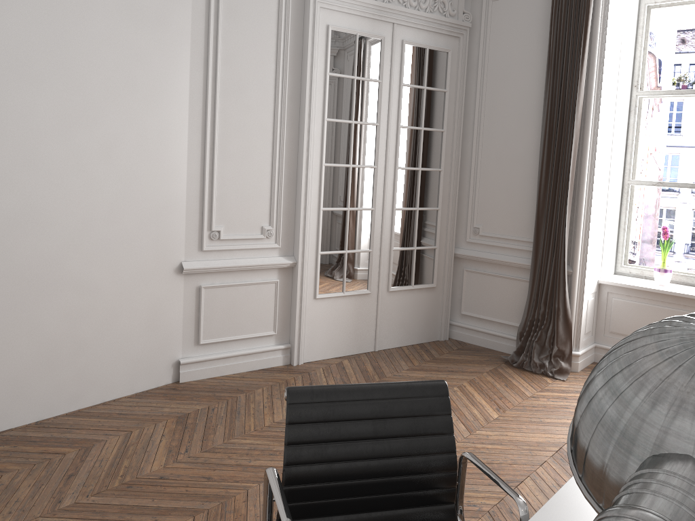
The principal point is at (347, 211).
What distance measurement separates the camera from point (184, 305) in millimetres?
4029

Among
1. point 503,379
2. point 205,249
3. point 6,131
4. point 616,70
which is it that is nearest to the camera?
point 6,131

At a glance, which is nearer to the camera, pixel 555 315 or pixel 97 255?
pixel 97 255

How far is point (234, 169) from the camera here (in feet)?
13.6

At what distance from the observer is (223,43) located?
13.1 feet

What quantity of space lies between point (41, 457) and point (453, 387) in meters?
2.57

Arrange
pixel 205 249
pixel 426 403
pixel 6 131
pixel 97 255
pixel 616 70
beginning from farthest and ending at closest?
pixel 616 70, pixel 205 249, pixel 97 255, pixel 6 131, pixel 426 403

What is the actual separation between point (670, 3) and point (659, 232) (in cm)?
342

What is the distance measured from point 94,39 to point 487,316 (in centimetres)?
370

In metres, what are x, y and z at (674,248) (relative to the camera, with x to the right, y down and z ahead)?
(4.01, 0.45, 7.35)

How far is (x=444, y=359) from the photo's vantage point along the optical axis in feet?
15.8

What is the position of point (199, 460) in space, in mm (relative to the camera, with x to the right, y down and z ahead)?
(-745, 1255, 3028)

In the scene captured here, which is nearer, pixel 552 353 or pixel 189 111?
pixel 189 111

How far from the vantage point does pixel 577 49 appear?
4.52 metres

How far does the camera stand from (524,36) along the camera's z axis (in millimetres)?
4887

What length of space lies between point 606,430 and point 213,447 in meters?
3.08

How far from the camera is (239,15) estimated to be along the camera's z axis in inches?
159

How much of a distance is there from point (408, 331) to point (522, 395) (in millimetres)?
1224

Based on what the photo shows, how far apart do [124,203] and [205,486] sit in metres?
1.72

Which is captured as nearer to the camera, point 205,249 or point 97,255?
point 97,255

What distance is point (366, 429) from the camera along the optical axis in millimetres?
1638

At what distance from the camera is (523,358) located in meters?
4.66

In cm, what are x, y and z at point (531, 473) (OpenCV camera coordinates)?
(94, 134, 306)
